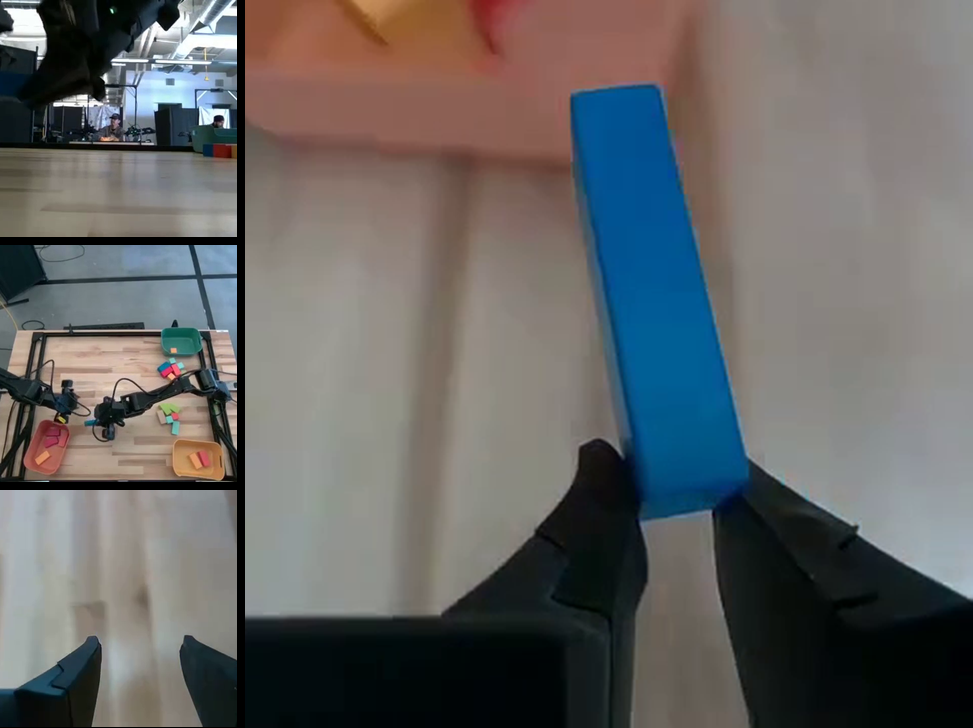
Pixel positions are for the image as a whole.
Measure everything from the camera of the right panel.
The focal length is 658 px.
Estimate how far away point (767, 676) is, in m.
0.075
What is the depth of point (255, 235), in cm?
25.8
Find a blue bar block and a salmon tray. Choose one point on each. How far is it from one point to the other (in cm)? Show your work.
Blue bar block: pixel (652, 284), depth ≈ 8.9 cm
Salmon tray: pixel (462, 91), depth ≈ 19.5 cm
Gap across the image ≈ 8.8 cm
Depth gap = 19.5 - 8.9 = 10.6 cm
Straight-line distance = √(gap across the image² + depth gap²) = √(8.8² + 10.6²) = 13.8 cm
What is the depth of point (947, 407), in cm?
16.9
